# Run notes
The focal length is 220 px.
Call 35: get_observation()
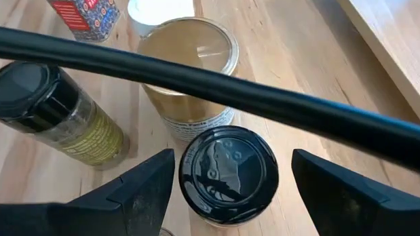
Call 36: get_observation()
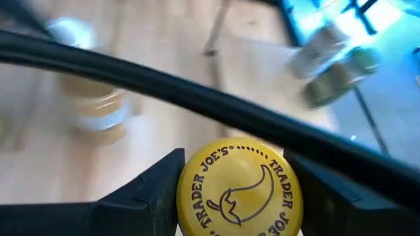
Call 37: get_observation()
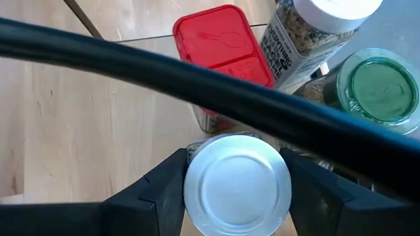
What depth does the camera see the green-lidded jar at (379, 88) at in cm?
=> 9.4 cm
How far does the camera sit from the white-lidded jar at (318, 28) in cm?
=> 11.5 cm
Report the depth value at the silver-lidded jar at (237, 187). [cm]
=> 8.0 cm
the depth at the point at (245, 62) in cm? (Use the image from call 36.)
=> 36.2 cm
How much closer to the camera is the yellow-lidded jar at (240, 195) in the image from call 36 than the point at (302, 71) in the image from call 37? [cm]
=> 8.7 cm
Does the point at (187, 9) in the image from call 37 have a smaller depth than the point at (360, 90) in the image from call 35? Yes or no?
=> No
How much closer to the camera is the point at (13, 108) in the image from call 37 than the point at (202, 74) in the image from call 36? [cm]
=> 14.4 cm
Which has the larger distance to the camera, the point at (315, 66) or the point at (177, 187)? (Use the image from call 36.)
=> The point at (315, 66)
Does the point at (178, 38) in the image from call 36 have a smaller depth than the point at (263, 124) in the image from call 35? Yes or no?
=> No
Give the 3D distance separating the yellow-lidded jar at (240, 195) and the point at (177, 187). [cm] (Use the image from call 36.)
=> 2.4 cm
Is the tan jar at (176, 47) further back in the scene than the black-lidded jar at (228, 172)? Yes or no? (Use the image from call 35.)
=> Yes
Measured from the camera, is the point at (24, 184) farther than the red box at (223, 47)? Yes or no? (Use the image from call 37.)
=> Yes
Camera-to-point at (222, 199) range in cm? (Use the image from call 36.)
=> 7.7 cm
